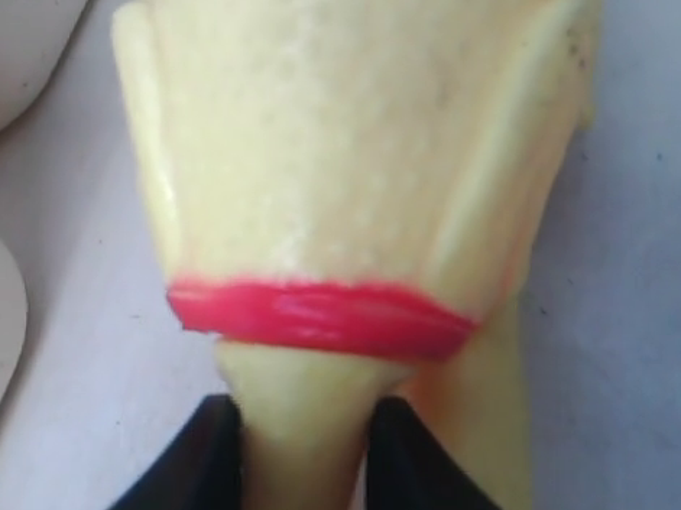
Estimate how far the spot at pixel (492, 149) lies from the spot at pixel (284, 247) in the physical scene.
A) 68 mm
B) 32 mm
B) 32 mm
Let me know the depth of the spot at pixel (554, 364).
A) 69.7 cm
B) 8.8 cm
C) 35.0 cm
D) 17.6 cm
D) 17.6 cm
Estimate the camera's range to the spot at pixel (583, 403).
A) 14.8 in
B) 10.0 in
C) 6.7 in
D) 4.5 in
C) 6.7 in
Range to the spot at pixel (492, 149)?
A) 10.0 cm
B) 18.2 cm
A) 10.0 cm
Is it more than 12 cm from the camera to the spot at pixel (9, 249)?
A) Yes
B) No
A) Yes
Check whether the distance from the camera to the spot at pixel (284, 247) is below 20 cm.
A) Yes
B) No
A) Yes
